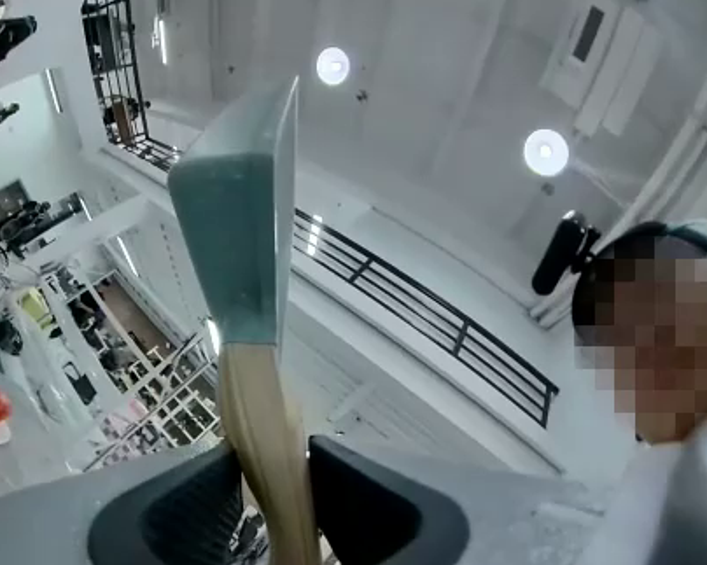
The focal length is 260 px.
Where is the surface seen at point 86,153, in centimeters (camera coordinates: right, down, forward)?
(-453.6, -256.6, 297.3)

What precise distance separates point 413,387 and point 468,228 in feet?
10.215

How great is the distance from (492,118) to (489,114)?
2.66 inches

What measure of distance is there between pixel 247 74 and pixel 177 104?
248.7 centimetres

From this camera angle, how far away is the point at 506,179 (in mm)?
3824

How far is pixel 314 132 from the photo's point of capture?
4.636 m

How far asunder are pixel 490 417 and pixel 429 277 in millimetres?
1892

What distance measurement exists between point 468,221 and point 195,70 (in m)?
6.721

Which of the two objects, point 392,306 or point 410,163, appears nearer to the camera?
point 392,306

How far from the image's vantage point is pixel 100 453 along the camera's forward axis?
1.280 m

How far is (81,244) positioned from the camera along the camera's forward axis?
2025 millimetres

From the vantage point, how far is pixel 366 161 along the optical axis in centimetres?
457.4

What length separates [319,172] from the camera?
4598 mm

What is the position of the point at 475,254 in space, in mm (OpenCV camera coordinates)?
(1832, -428, 4041)

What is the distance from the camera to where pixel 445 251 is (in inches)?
157.29

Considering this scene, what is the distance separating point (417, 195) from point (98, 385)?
4.962 m

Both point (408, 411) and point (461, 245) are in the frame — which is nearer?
point (408, 411)

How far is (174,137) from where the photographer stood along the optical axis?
5.186 meters

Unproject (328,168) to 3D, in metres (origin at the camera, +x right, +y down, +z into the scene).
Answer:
(-0.389, -2.067, 4.676)

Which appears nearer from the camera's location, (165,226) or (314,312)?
(314,312)

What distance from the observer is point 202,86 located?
4.876 meters
